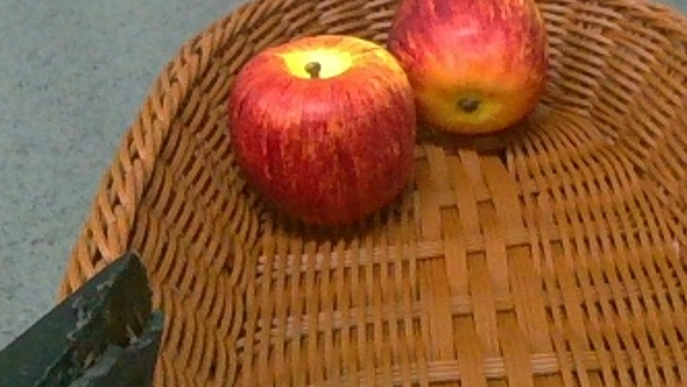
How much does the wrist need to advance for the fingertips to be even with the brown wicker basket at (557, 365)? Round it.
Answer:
11 cm
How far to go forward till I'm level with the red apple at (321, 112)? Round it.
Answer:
17 cm
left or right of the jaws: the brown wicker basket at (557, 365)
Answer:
right
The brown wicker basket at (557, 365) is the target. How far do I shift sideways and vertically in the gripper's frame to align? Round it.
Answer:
4 cm to the right, 14 cm down
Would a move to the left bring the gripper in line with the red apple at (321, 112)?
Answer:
yep
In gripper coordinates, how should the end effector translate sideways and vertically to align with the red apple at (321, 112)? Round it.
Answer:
4 cm to the left, 8 cm down
